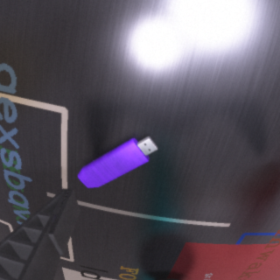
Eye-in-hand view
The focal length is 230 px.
In end-effector terms, how much left/right and up/down until the tool tip points at the plug? -> 1.4 inches left, 0.4 inches up
how far forward along the approach axis is the plug relative to the finger tips -> about 0.7 inches
